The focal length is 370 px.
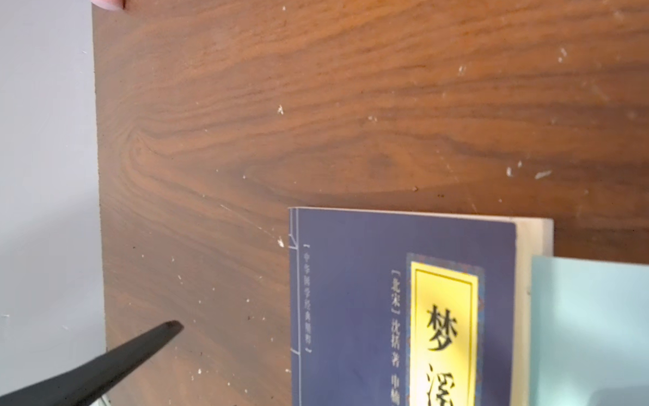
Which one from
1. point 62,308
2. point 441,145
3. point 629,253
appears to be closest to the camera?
point 629,253

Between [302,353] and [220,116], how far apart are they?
0.505 feet

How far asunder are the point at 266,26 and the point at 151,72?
20.2 cm

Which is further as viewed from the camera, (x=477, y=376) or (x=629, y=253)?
(x=477, y=376)

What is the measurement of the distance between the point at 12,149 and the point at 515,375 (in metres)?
0.63

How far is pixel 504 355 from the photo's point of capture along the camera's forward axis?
0.339 feet

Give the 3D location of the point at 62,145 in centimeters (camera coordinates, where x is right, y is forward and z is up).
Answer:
(-33.0, 57.5, 6.8)

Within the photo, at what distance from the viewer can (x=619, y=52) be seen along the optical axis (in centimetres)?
8.1

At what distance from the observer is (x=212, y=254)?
11.14 inches

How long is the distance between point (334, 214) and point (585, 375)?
0.11 metres

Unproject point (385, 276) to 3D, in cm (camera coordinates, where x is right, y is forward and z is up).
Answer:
(2.5, 14.2, -2.7)

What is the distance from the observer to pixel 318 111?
0.589ft

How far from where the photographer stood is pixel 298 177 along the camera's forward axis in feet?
0.64

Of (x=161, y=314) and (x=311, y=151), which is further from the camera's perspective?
(x=161, y=314)

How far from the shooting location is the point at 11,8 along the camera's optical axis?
539 millimetres

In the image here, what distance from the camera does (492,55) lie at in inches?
4.27

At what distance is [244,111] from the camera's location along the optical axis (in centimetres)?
23.8

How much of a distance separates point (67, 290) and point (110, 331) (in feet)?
0.29

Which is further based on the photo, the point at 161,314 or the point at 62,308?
the point at 62,308

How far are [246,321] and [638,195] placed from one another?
0.22 m

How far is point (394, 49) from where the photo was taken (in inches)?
5.55

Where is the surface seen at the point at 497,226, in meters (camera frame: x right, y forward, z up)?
(0.054, 0.104, -0.007)

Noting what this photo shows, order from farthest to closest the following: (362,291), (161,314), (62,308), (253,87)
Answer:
(62,308), (161,314), (253,87), (362,291)
